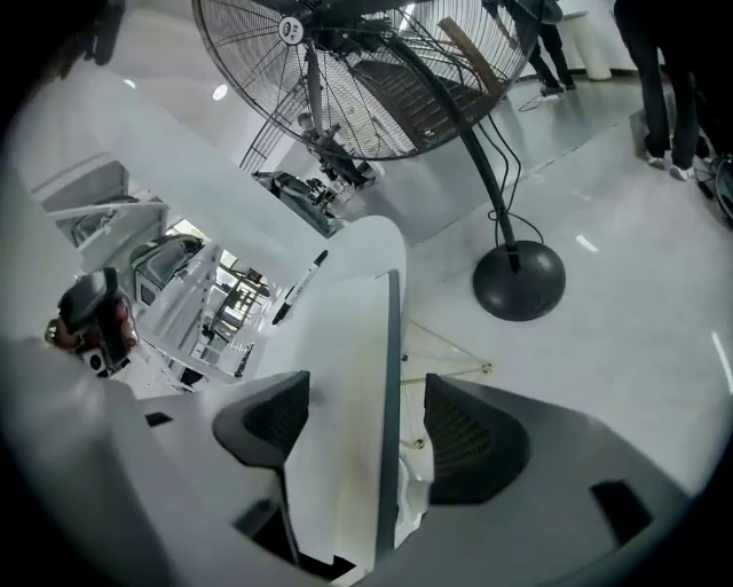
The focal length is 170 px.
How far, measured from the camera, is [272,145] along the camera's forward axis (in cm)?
367.8

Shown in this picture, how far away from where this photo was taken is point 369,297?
0.520 feet

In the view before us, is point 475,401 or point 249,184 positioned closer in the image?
point 475,401

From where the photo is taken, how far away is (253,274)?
2.75 m

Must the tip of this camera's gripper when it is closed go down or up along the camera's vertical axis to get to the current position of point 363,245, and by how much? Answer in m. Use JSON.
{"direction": "up", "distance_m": 0.115}

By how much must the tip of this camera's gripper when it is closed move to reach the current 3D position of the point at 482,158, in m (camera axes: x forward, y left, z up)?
(0.217, -0.296, 0.378)

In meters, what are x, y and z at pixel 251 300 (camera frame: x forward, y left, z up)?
(3.004, 2.272, -0.246)

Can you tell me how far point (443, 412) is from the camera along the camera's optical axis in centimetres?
6.3

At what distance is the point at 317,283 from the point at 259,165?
238.46 inches

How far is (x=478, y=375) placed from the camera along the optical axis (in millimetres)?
546

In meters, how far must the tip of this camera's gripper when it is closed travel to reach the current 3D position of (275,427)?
0.06

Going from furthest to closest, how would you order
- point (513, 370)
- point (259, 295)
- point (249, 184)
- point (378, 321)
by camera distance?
point (259, 295) > point (249, 184) > point (513, 370) > point (378, 321)

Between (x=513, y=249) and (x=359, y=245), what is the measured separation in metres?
0.60

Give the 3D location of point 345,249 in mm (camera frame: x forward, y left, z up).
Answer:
(296, 39, 68)

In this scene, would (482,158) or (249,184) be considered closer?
(482,158)

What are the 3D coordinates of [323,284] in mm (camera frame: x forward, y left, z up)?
(269, 70, 6)

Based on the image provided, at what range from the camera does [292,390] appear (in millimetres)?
70

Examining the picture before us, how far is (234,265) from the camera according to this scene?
103.94 inches

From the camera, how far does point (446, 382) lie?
6.9cm

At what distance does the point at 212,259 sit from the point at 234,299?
257.3 cm

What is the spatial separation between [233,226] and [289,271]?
0.941ft

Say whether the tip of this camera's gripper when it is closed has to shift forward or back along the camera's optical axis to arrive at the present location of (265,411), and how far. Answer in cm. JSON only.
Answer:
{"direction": "back", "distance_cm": 5.4}

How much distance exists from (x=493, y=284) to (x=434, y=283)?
32.7 centimetres

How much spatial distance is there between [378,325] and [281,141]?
234.32 inches

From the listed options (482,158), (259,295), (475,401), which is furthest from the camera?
(259,295)

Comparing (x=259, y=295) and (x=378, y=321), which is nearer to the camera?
(x=378, y=321)

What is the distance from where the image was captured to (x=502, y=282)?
2.062 feet
